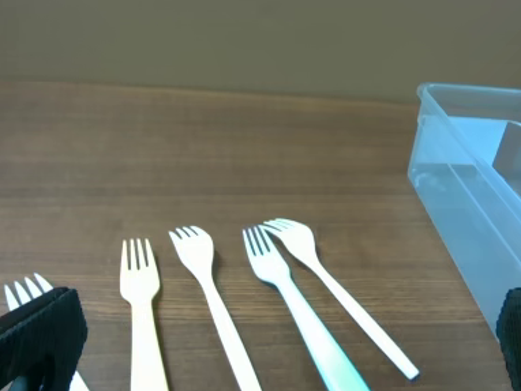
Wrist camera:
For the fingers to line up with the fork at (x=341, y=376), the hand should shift 28 millimeters to the right.
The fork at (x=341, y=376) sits 261 millimeters from the camera.
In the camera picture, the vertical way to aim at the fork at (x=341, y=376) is down.
